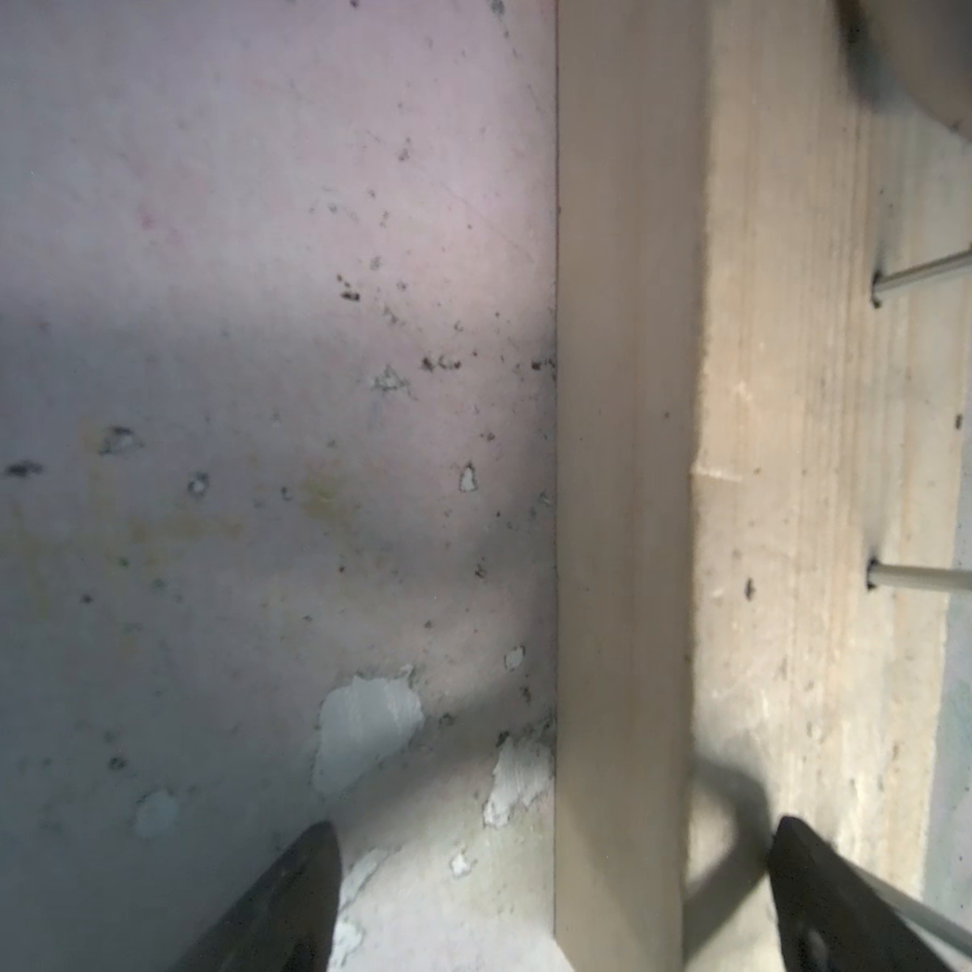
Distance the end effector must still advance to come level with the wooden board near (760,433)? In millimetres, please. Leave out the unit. 20
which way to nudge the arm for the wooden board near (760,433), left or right right
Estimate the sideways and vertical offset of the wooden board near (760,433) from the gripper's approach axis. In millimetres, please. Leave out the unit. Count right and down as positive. 33, -61
